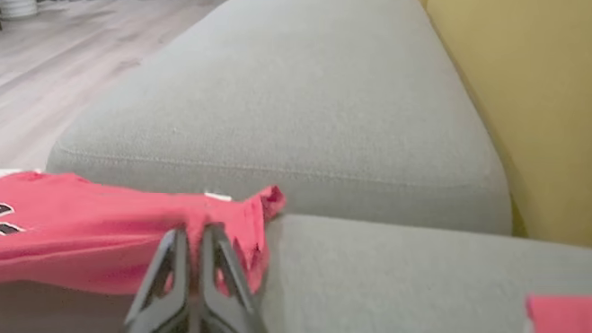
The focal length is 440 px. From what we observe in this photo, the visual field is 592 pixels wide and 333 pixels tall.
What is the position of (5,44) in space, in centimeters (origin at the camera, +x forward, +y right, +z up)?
(228.4, -163.0, 71.7)

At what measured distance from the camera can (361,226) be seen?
36.5 cm

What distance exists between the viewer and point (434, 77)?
70.0cm

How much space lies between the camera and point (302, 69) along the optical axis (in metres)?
0.67

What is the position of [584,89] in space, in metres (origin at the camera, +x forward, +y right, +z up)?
(0.490, 0.267, 0.071)

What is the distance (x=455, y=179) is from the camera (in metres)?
0.49

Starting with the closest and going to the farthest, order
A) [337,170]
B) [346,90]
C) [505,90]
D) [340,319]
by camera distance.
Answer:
[340,319], [337,170], [346,90], [505,90]

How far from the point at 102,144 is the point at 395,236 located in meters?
0.35

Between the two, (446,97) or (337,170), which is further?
(446,97)

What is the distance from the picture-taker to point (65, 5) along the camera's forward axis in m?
3.31

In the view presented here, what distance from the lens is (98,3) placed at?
3338 mm

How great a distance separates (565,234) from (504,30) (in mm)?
336

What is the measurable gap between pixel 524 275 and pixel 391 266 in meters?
0.08

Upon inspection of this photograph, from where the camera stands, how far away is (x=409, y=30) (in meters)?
0.93

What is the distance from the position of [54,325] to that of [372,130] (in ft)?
1.30

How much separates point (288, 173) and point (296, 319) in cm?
25.1

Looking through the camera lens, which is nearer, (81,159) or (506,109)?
(81,159)

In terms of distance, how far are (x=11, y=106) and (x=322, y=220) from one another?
157.9 cm

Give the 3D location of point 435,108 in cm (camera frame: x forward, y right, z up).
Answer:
(59.4, 16.3, 6.9)

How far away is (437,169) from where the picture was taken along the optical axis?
49.1 cm

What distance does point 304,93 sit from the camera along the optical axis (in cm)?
59.1

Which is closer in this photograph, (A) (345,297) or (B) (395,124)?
(A) (345,297)

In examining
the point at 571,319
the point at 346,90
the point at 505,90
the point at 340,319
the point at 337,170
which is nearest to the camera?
the point at 571,319
